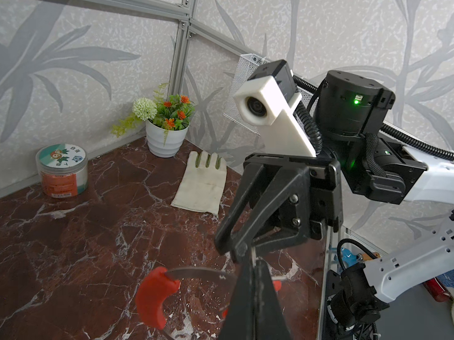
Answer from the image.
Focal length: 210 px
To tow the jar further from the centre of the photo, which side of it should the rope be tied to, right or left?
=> left
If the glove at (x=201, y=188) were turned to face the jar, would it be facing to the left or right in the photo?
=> left
